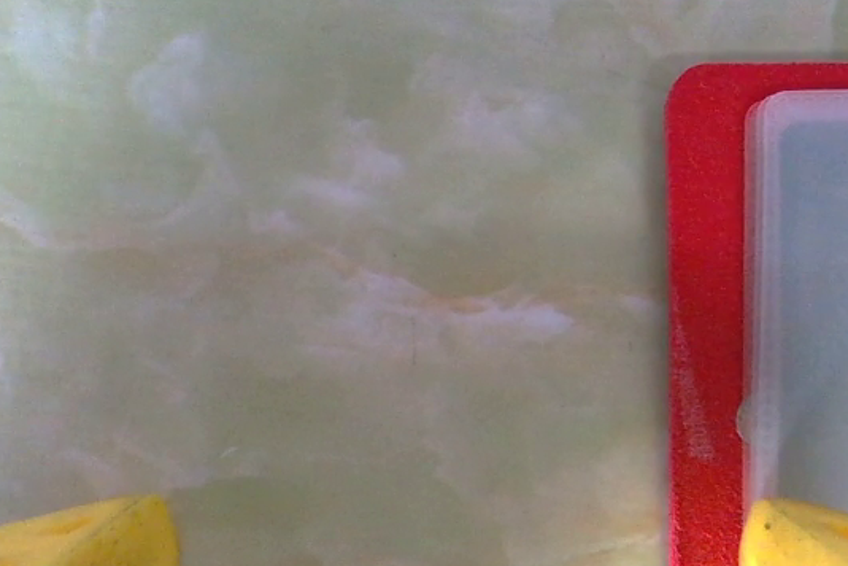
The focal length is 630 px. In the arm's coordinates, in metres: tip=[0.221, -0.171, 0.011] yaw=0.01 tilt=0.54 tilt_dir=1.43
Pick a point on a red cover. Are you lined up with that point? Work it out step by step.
Red cover: at (712, 97)
Going straight down, the gripper lands at: (452, 488)
Gap right in the picture ≈ 0.040 m
Gap up in the picture ≈ 0.061 m
Picture right, in the arm's axes = (cos(yaw), sin(yaw)) = (cos(0.01), sin(0.01)) = (1.000, 0.010)
Picture up, in the arm's axes = (-sin(yaw), cos(yaw)) = (-0.010, 1.000)
Move = gap right × picture right + gap up × picture up = 0.040 × (1.000, 0.010) + 0.061 × (-0.010, 1.000) = (0.039, 0.061) m
Goal = tip + move = (0.221, -0.171) + (0.039, 0.061) = (0.260, -0.110) m
Length of the move = √(0.039² + 0.061²) = 0.072 m
Lined up (within 0.02 m)? 0.072 ≥ 0.02, so no
